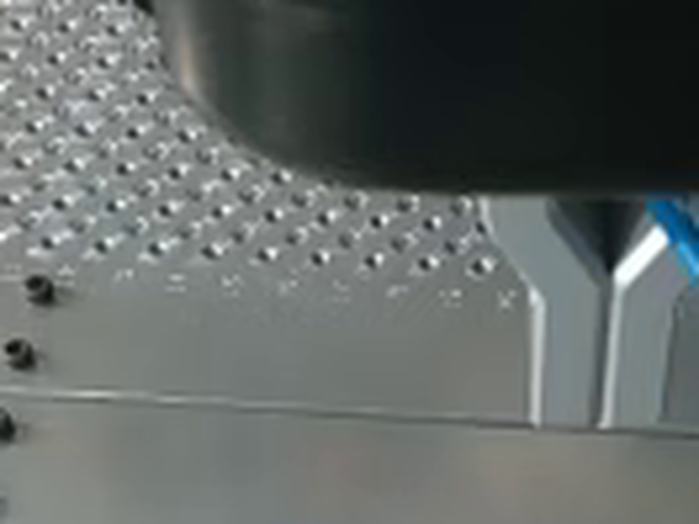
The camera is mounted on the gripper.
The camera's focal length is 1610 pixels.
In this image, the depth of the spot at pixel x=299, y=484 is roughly 52.7 centimetres.
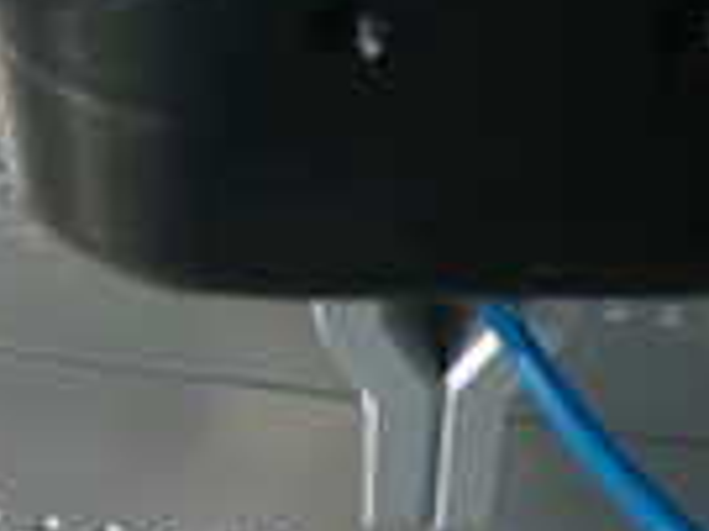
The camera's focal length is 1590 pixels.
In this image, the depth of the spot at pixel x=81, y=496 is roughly 51.9 centimetres.
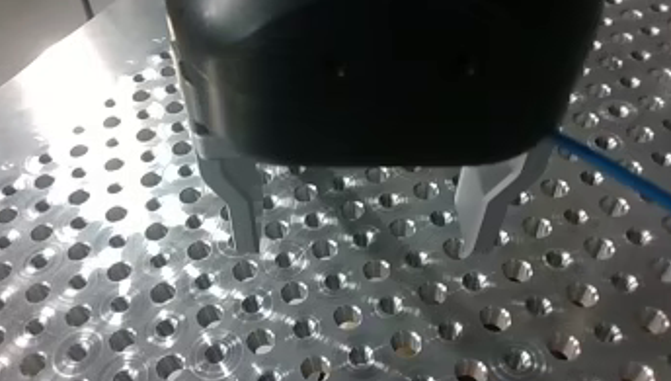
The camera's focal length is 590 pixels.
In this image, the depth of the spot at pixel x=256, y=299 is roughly 19.4 centimetres.
